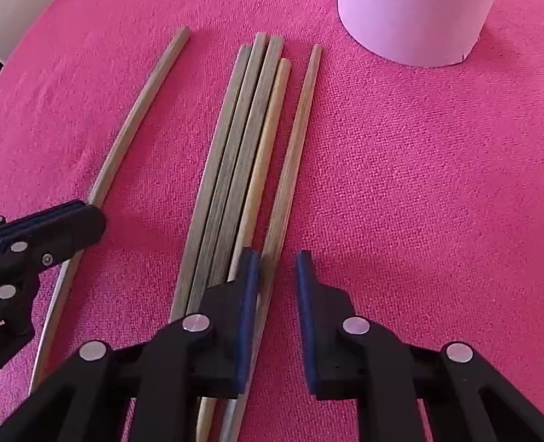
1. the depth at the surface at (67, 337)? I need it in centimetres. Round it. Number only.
14
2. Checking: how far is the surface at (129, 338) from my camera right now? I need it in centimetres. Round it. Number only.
13
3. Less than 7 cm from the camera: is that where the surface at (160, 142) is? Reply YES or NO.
NO
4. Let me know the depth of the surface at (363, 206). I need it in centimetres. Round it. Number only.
13
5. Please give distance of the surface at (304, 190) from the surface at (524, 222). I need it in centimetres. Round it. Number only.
10
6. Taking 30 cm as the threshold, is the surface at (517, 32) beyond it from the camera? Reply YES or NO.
NO
